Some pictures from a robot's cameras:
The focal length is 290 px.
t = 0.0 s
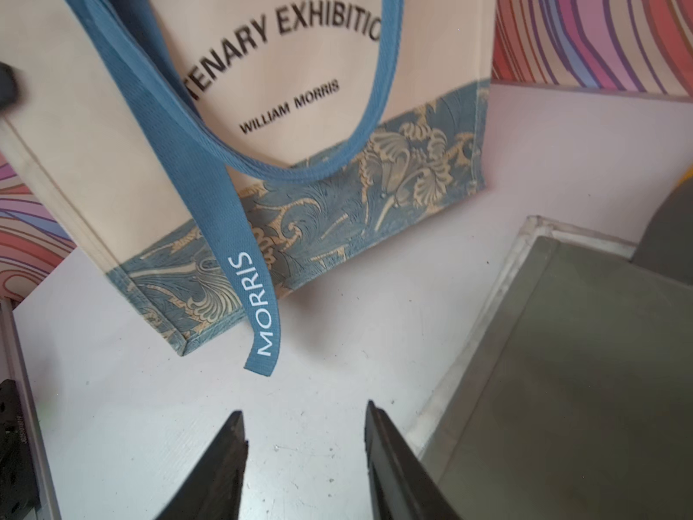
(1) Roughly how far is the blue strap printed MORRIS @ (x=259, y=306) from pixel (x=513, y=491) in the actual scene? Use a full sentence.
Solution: The blue strap printed MORRIS @ (x=259, y=306) and pixel (x=513, y=491) sit about 20.1 centimeters from each other.
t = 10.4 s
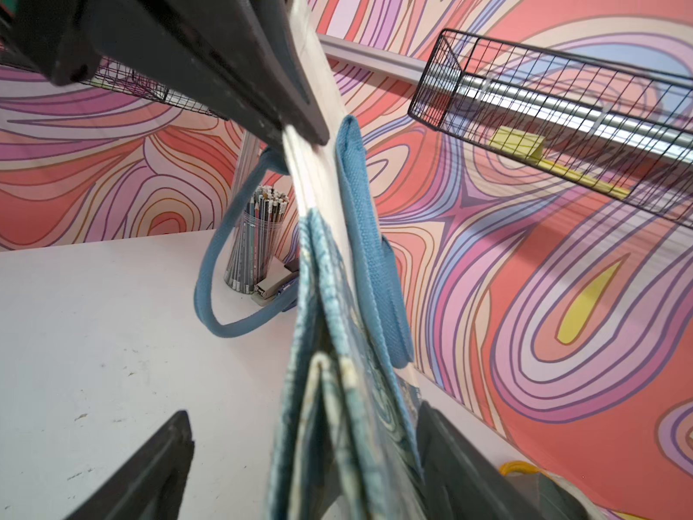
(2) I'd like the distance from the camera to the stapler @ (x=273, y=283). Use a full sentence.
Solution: The stapler @ (x=273, y=283) has a depth from the camera of 56.6 centimeters.
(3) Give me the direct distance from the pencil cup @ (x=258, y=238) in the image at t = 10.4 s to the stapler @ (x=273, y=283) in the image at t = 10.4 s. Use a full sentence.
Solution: The vector from the pencil cup @ (x=258, y=238) in the image at t = 10.4 s to the stapler @ (x=273, y=283) in the image at t = 10.4 s has a length of 9.2 centimeters.
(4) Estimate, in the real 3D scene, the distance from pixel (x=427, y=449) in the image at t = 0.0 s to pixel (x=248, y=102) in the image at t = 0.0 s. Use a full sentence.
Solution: The 3D distance between pixel (x=427, y=449) in the image at t = 0.0 s and pixel (x=248, y=102) in the image at t = 0.0 s comes to 24.7 centimeters.
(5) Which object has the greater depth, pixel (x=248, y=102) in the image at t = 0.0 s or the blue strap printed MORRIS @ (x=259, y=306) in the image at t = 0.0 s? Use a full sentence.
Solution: Measured from the camera, the farther of pixel (x=248, y=102) in the image at t = 0.0 s and the blue strap printed MORRIS @ (x=259, y=306) in the image at t = 0.0 s is the blue strap printed MORRIS @ (x=259, y=306) in the image at t = 0.0 s.
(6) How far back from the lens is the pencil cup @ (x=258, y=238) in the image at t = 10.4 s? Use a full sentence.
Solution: The estimated depth of the pencil cup @ (x=258, y=238) in the image at t = 10.4 s from the camera is 52.3 centimeters.
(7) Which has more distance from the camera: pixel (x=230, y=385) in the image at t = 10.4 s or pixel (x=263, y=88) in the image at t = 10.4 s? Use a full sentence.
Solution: Depth comparison of pixel (x=263, y=88) in the image at t = 10.4 s and pixel (x=230, y=385) in the image at t = 10.4 s: the farther is pixel (x=230, y=385) in the image at t = 10.4 s.
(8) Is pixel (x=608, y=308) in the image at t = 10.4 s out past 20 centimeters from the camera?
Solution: yes
